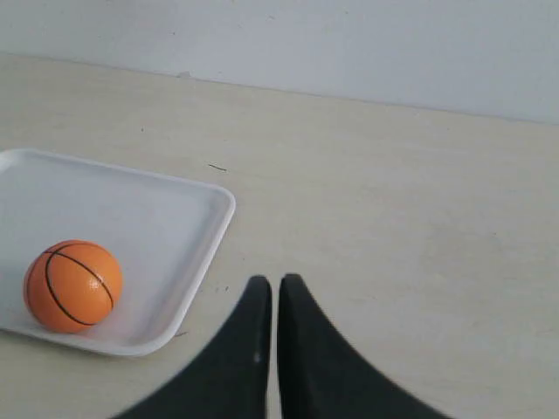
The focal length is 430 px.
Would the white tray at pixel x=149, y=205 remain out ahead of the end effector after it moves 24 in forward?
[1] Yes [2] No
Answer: 2
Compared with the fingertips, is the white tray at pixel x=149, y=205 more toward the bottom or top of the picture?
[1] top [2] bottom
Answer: 1
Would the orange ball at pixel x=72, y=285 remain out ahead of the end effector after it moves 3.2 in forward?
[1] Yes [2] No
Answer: 1
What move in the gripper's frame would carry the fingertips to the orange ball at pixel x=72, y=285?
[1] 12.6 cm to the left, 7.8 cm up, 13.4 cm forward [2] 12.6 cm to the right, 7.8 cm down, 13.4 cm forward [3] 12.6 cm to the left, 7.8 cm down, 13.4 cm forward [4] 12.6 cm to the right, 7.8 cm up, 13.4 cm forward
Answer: 3
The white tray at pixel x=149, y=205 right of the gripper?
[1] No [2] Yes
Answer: 1
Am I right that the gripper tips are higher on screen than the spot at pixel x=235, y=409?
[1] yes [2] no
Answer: 1
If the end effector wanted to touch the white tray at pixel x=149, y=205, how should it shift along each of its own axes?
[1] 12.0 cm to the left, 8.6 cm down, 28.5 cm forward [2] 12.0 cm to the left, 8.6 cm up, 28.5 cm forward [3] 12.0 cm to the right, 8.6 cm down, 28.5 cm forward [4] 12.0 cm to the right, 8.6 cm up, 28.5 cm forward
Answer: 1
